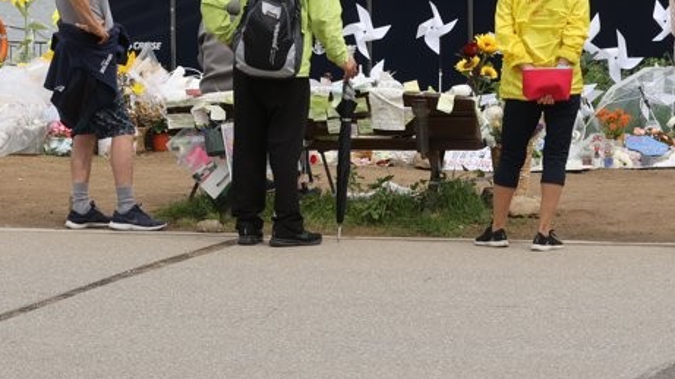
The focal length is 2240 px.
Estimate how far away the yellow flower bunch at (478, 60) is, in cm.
1338.3
